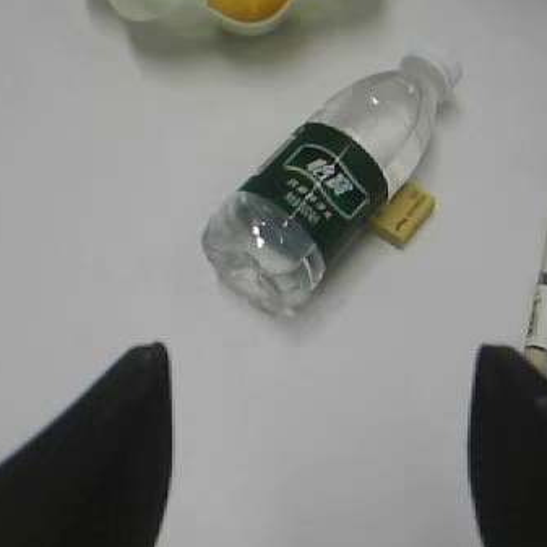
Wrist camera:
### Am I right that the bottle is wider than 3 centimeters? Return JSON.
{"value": true}

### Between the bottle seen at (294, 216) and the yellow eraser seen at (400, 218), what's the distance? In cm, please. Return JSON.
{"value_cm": 7.3}

